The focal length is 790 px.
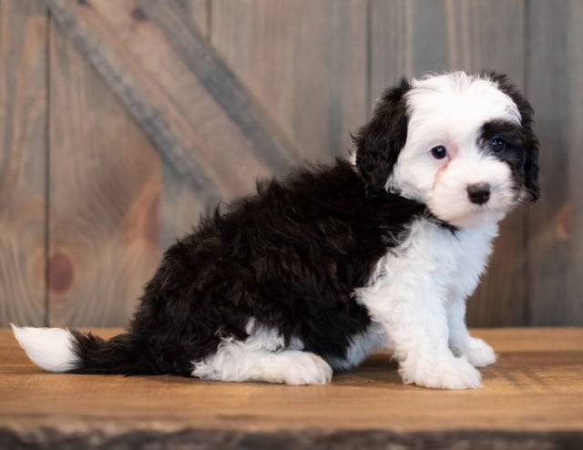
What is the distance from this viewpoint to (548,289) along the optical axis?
2.90 m

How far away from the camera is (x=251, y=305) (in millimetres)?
1935

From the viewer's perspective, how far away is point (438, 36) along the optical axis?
284 centimetres

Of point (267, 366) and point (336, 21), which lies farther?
point (336, 21)

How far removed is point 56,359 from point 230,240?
531 mm

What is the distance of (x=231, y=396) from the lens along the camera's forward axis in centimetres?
175

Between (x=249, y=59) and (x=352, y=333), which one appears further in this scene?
(x=249, y=59)

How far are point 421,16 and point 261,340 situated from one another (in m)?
1.46

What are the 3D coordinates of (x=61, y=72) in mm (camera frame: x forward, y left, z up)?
(2814, 815, 540)

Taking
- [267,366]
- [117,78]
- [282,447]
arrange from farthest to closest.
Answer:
[117,78] > [267,366] > [282,447]

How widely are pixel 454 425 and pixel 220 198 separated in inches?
60.3

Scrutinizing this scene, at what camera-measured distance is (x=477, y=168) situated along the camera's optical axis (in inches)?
72.8

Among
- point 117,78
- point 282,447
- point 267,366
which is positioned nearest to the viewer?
point 282,447

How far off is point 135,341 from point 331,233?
1.87 ft

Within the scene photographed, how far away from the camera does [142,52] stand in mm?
2799

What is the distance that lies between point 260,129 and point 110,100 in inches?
21.3

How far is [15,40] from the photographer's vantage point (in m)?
2.80

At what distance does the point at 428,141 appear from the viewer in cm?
189

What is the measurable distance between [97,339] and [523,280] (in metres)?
1.58

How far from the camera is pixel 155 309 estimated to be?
201 centimetres

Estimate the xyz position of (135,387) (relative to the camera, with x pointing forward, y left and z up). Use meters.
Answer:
(1.84, 0.36, -0.38)

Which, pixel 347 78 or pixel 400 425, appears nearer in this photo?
pixel 400 425

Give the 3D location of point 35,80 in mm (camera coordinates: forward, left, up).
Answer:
(2816, 909, 512)
